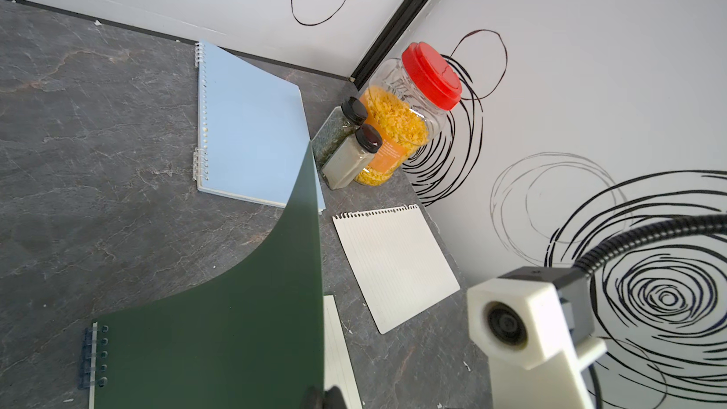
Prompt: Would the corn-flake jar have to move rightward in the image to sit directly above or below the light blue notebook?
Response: No.

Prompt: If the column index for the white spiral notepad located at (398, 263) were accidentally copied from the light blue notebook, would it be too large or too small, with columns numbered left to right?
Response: Too small.

